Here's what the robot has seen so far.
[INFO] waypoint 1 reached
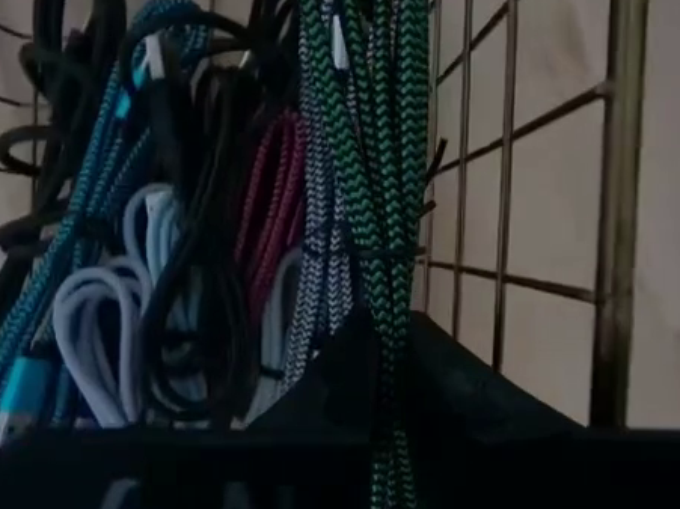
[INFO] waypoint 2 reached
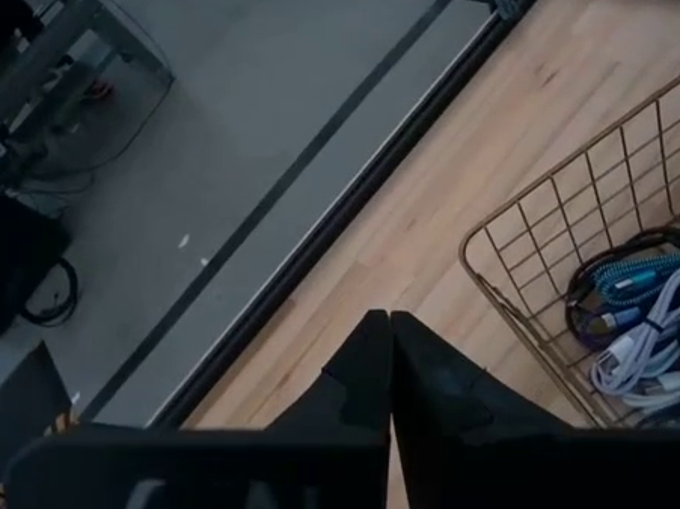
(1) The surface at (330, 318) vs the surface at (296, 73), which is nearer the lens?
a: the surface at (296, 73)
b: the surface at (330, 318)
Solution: b
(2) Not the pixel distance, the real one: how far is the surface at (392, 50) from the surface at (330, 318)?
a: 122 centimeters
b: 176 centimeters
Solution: b
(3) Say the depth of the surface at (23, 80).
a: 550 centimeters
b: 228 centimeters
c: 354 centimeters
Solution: b
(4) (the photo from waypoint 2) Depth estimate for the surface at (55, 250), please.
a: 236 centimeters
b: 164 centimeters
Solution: a
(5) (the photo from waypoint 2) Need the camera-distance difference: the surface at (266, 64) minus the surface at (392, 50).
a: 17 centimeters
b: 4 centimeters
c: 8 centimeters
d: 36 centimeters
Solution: d
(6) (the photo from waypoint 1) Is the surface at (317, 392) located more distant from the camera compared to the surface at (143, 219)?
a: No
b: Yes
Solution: a
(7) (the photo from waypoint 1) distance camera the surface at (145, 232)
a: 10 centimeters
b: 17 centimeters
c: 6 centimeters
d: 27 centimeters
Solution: b
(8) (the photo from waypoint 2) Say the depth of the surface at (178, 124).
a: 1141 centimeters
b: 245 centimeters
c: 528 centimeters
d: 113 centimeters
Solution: b
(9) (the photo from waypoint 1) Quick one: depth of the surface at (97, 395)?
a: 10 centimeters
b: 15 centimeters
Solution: b
